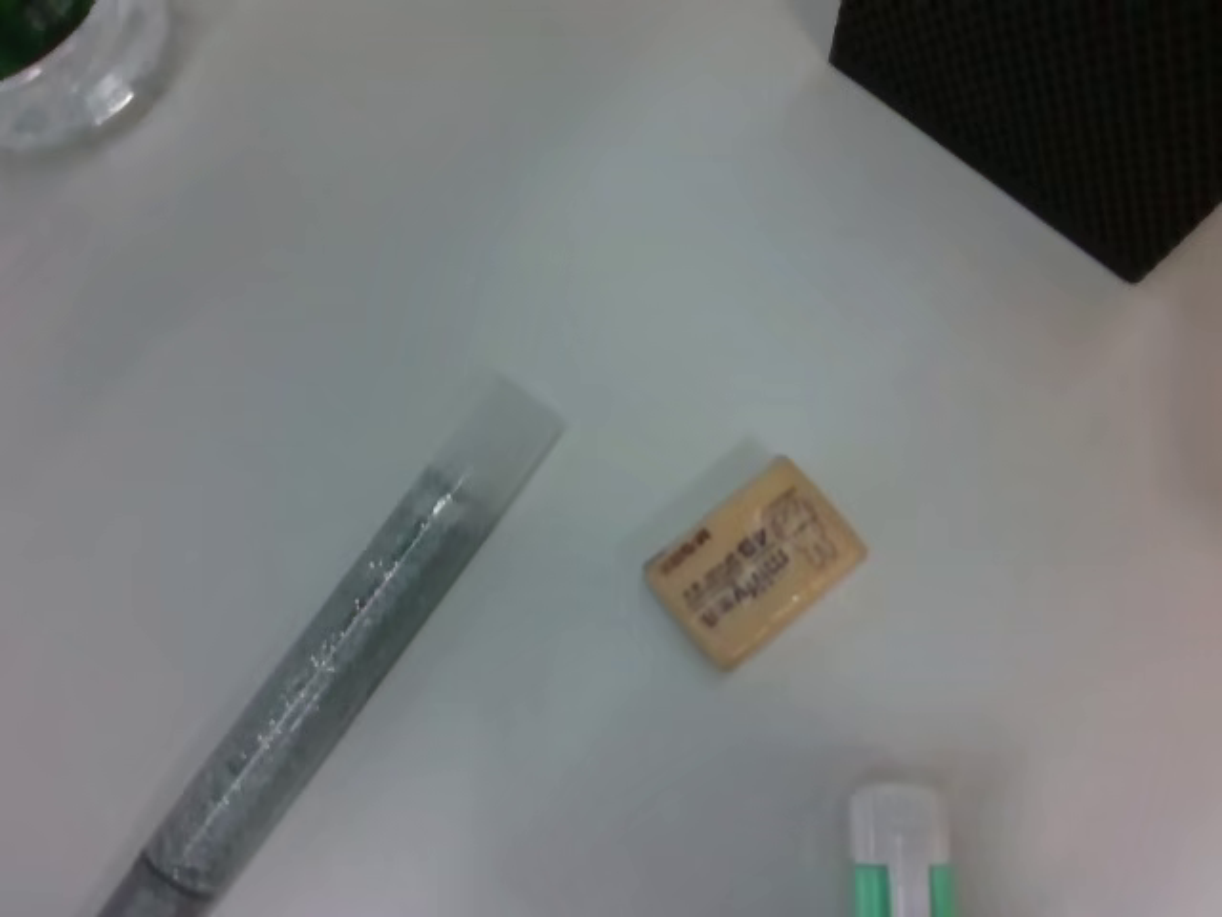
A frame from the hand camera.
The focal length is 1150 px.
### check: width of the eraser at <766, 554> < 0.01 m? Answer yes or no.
no

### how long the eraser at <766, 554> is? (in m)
0.032 m

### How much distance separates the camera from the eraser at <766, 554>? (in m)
0.191 m

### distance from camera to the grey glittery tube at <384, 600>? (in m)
0.196 m

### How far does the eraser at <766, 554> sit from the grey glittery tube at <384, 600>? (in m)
0.065 m

